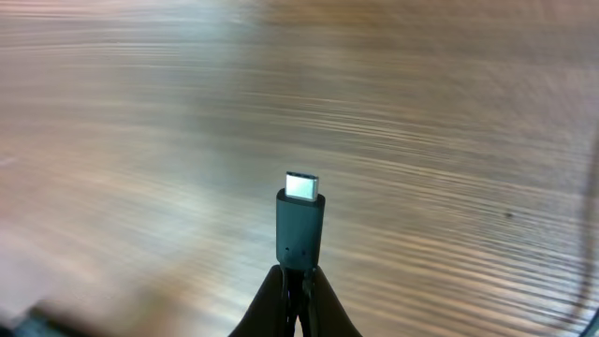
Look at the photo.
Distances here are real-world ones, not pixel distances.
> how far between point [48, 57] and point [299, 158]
~25.5 cm
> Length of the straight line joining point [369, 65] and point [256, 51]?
~7.5 cm
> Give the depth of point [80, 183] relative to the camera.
~30.6 cm
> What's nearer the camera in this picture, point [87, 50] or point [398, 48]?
point [398, 48]
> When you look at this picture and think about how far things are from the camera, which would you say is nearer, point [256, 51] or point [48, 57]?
point [256, 51]
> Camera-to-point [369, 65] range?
~18.1 cm
